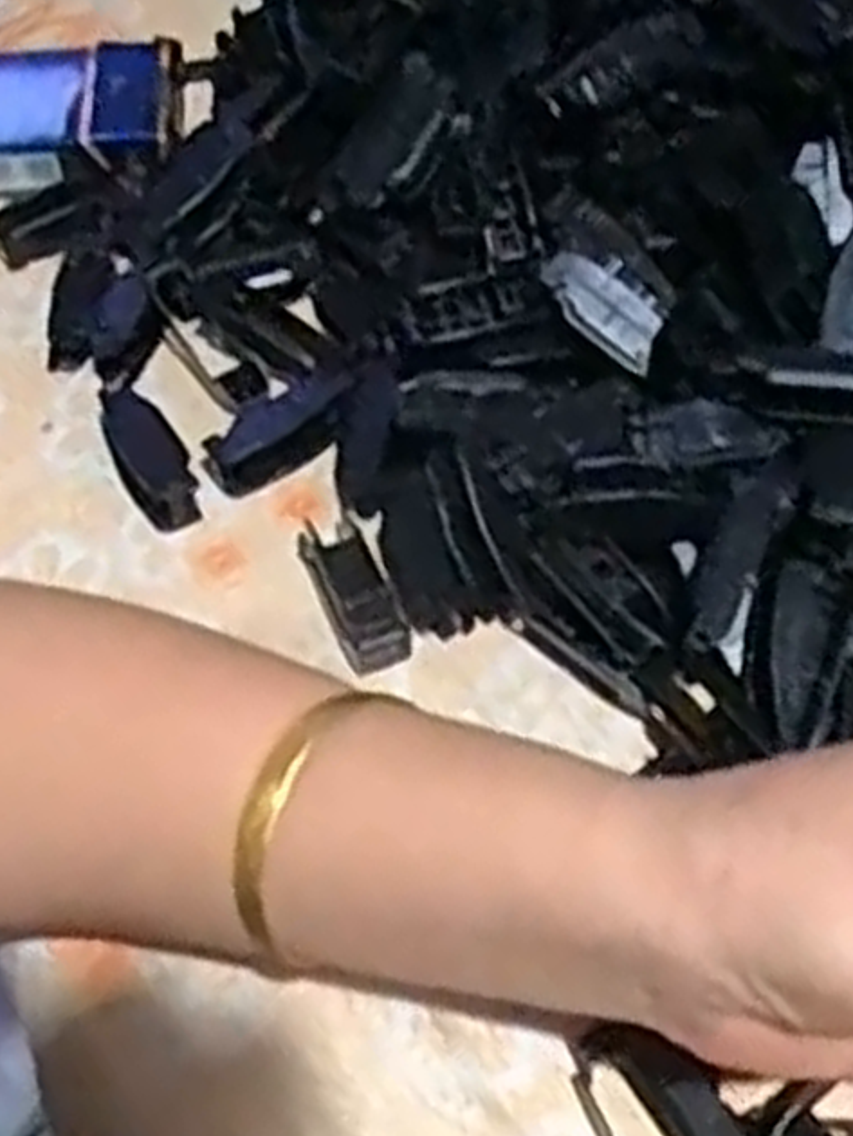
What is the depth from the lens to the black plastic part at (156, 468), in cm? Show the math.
Opposite edges: (112, 388), (183, 529)
Physical size across the view ≈ 4.8 cm
Size in pixels = sqrt((183 - 112)^2 + (529 - 388)^2) = 158 px
Focal length ≈ 1440 px
Depth = focal length * physical size / size in pixels = 1440 * 4.8 / 158 = 43.7 cm
